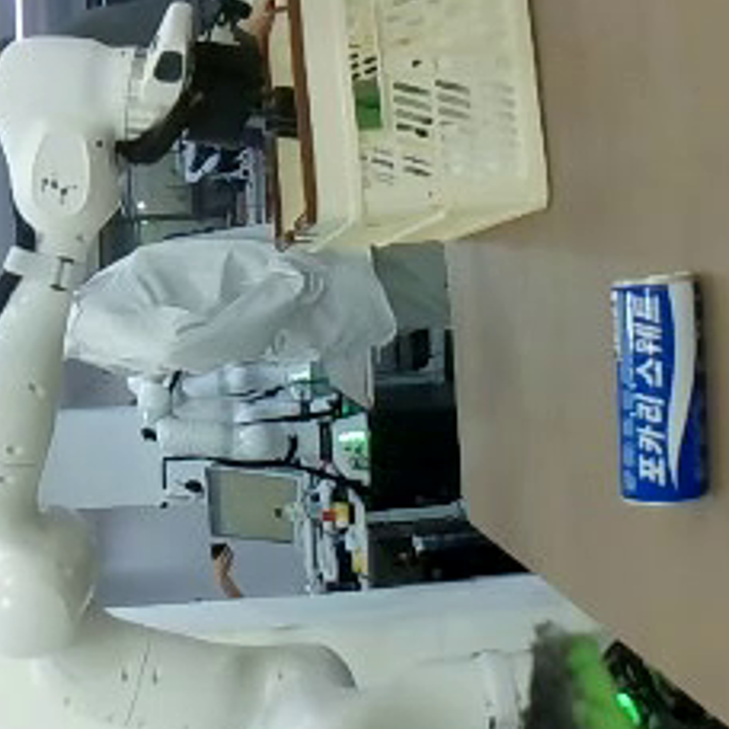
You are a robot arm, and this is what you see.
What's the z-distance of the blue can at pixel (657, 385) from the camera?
64.2 centimetres.
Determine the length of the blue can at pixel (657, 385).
13.1 centimetres.
